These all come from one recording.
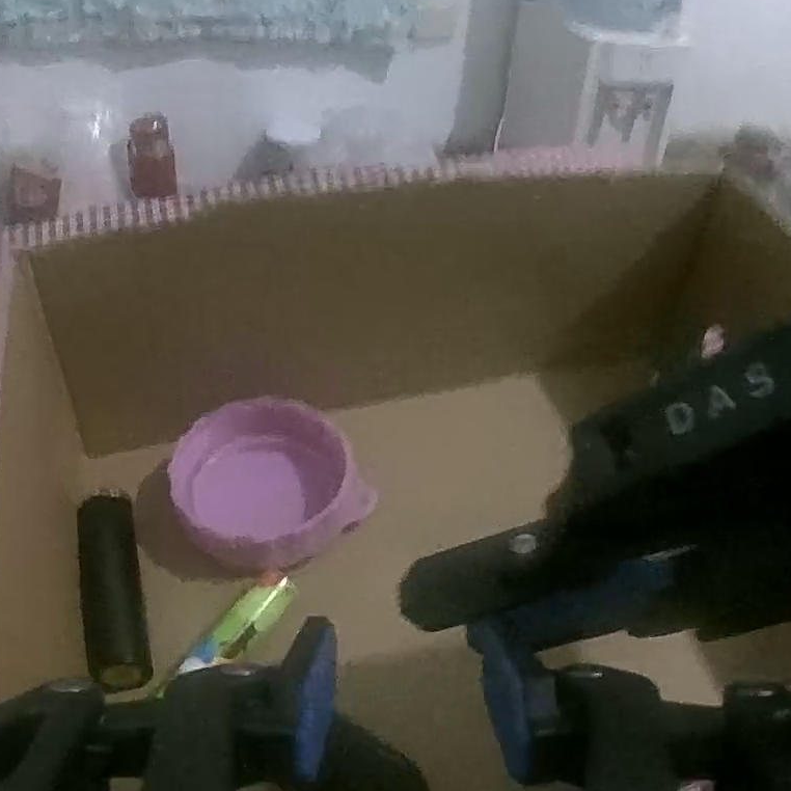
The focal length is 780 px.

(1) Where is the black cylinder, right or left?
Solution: left
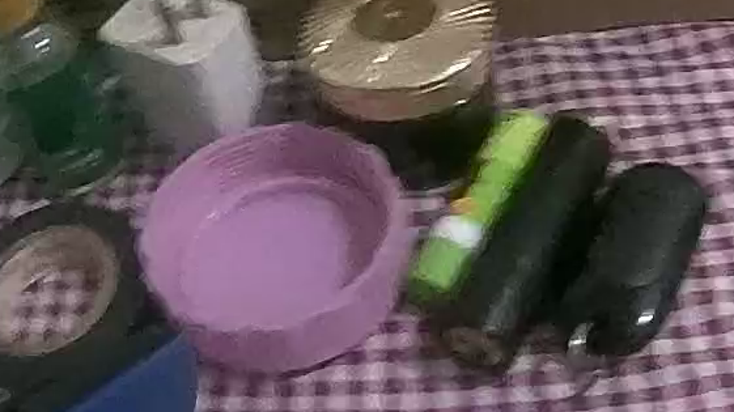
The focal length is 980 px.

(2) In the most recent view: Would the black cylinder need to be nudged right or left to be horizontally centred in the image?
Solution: left
